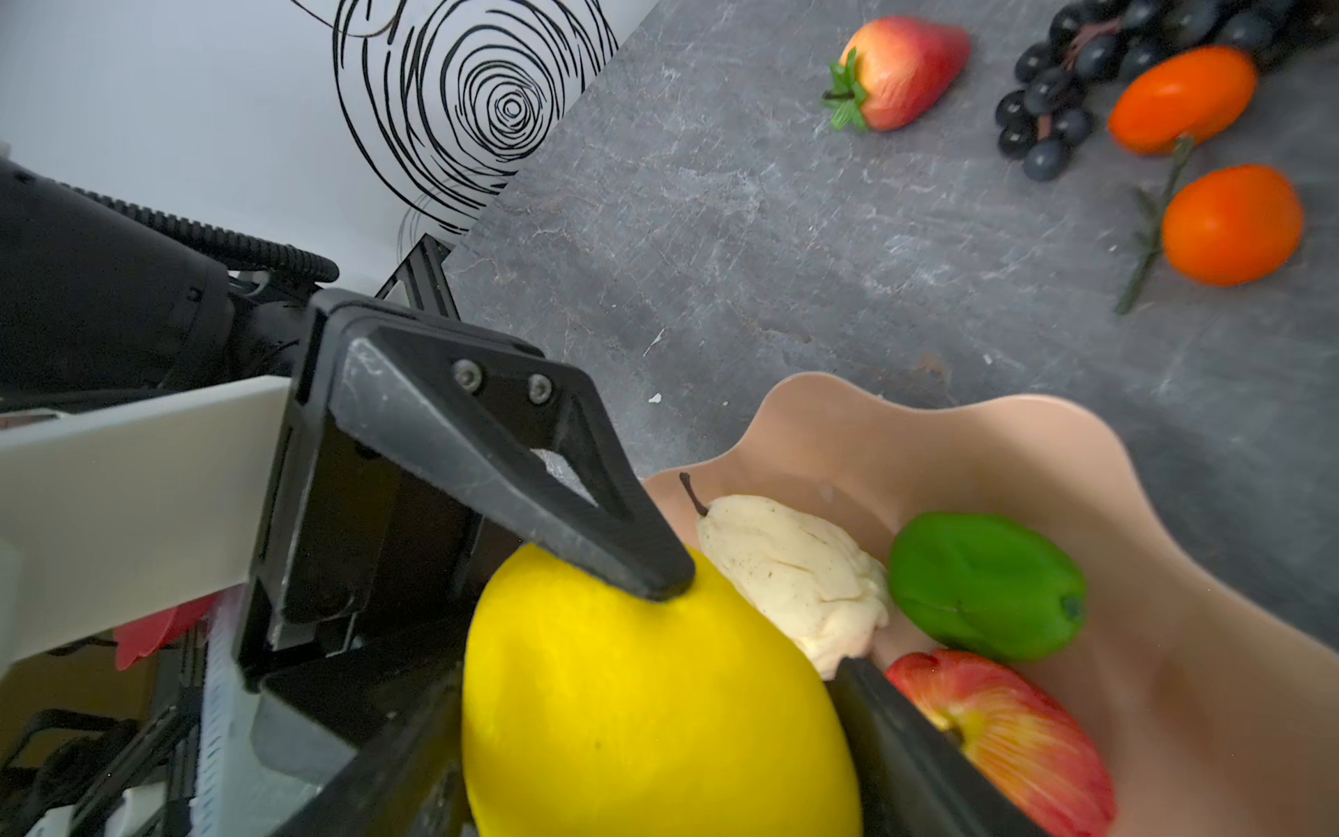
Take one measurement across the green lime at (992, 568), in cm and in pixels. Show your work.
Real span ≈ 4.6 cm
Edge pixels: (968, 650), (1008, 519)
Apparent span = √((1008 − 968)² + (650 − 519)²) = 137 px
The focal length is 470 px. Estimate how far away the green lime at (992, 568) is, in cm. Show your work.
Distance from the camera = focal length × real span ÷ apparent span = 470 × 4.6 ÷ 137 = 15.8 cm
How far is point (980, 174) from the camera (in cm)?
27.0
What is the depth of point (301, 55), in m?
0.459
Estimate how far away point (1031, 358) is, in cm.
23.1
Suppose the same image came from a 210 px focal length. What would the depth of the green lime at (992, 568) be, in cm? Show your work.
Distance from the camera = focal length × real span ÷ apparent span = 210 × 4.6 ÷ 137 = 7.1 cm
